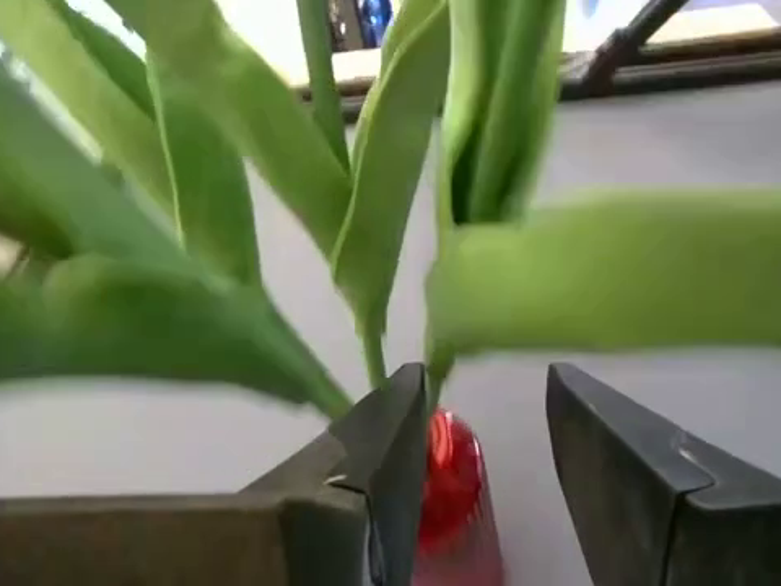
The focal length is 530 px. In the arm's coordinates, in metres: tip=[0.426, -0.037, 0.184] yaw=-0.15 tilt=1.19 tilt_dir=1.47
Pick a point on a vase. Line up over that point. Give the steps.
Vase: at (449, 476)
Going straight down, the gripper lands at: (486, 390)
Gap right in the picture: about -0.015 m
Gap up in the picture: about 0.018 m (measured in the arm's xy plane; from this camera angle, the point appears below the landing spot)
Picture right, in the arm's axes = (cos(yaw), sin(yaw)) = (cos(-0.15), sin(-0.15)) = (0.989, -0.149)
Picture up, in the arm's axes = (-sin(yaw), cos(yaw)) = (0.149, 0.989)
Move = gap right * picture right + gap up * picture up = -0.015 * (0.989, -0.149) + 0.018 * (0.149, 0.989) = (-0.012, 0.020) m
Target = tip + move = (0.426, -0.037) + (-0.012, 0.020) = (0.414, -0.017) m
Distance to move = sqrt((-0.012)^2 + 0.020^2) = 0.023 m
Lined up before the move (within 0.02 m)? 0.023 >= 0.02, so no
